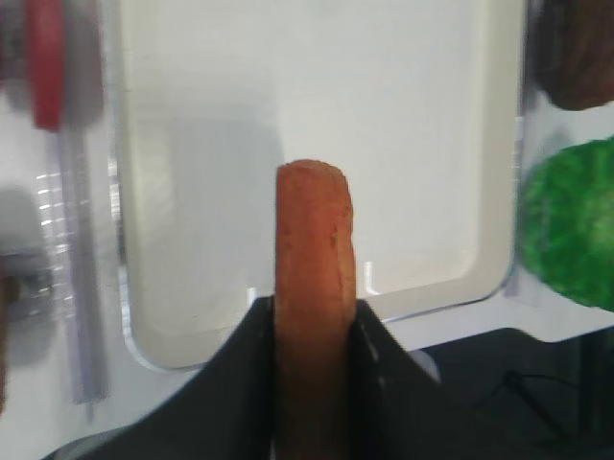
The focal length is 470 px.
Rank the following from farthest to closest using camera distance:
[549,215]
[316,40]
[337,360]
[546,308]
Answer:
[546,308] > [549,215] > [316,40] > [337,360]

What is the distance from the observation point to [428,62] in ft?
0.97

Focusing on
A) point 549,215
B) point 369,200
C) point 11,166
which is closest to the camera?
point 11,166

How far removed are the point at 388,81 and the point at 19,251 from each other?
220mm

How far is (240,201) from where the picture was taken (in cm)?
26.6

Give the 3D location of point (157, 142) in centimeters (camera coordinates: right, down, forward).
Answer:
(-7.8, -3.5, 24.6)

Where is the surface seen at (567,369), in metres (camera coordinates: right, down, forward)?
(0.757, 0.469, 1.385)

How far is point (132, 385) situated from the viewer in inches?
10.22

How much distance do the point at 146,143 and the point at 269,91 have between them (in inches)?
2.82

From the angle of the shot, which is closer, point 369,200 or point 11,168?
point 11,168

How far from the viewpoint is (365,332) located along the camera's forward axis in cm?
9.7

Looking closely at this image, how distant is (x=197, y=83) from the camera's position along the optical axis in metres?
0.25

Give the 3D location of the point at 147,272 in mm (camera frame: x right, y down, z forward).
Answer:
(-86, 34, 254)

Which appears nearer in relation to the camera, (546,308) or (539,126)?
(539,126)

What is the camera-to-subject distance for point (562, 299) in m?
0.38

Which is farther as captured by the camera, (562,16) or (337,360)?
(562,16)

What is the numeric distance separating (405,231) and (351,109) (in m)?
0.09

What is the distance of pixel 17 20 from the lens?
21.1 cm

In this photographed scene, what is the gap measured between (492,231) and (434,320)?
0.242ft

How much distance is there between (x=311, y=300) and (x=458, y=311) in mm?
271

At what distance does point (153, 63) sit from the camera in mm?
240

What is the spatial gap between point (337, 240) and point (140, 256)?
18.1 cm

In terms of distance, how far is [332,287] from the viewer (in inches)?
3.71
